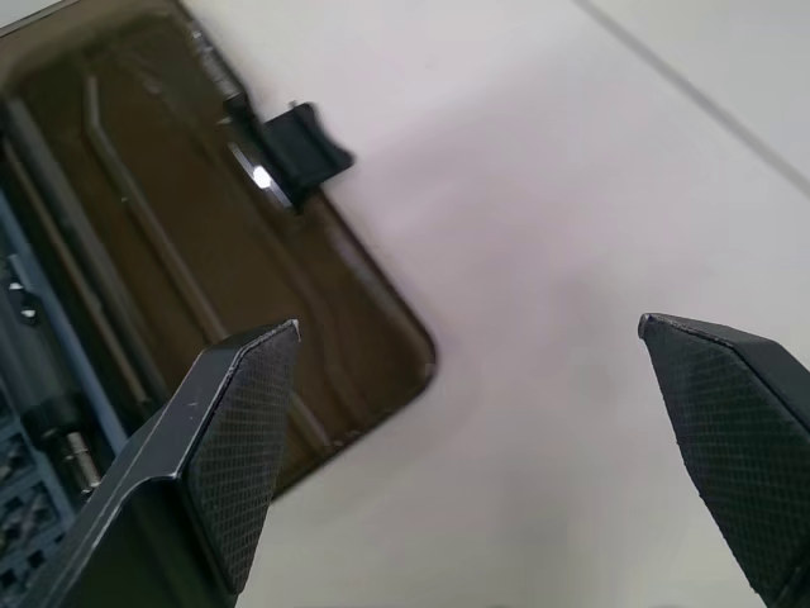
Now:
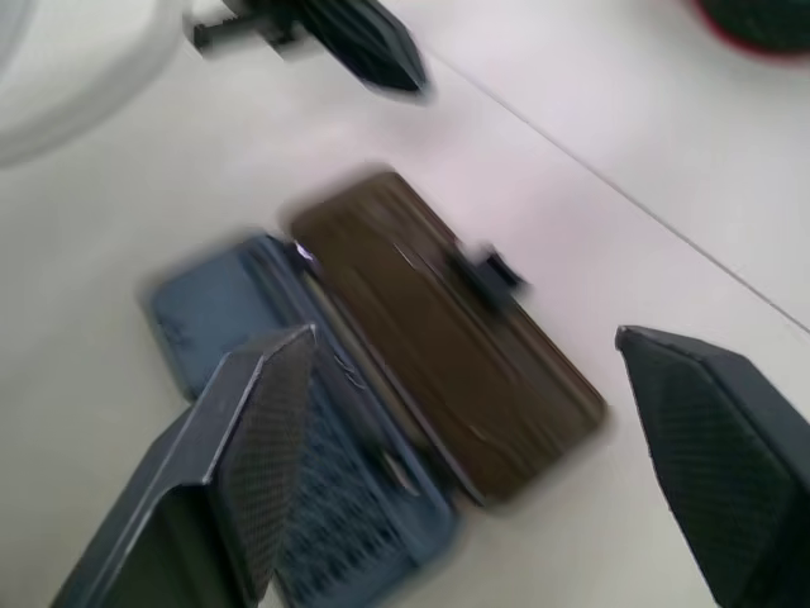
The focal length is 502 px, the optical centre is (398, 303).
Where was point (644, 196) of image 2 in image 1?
[602, 23]
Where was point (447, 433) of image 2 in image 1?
hidden
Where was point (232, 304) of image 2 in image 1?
out of view
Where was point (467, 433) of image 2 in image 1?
hidden
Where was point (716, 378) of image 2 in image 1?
on the gripper
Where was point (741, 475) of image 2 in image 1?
on the gripper
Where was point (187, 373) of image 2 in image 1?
out of view
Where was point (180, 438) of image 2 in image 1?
on the gripper
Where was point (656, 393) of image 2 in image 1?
on the gripper
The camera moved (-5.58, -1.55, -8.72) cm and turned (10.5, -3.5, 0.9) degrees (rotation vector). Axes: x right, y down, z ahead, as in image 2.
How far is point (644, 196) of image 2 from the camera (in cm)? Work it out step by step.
In image 1: (602, 23)
Lens distortion: small
Corrected for the turn = (602, 23) rotated by (-10.5, 3.5, -0.9) degrees = (617, 125)
Disparity in y = 125 - 196 = -71 px
Pixels from centre = 125 - 303 = -178 px
Depth = (focal length · move down - pixels from centre · move ahead) / disparity = (502 · (-1.55) - (-178) · (-8.72)) / (-71) = (-778.1 - 1552.16) / (-71) = -2330.26 / (-71) = 32.8 cm
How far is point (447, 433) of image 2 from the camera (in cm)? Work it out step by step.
In image 1: hidden, so can't triangulate
Estimated depth ≈ 24.0 cm
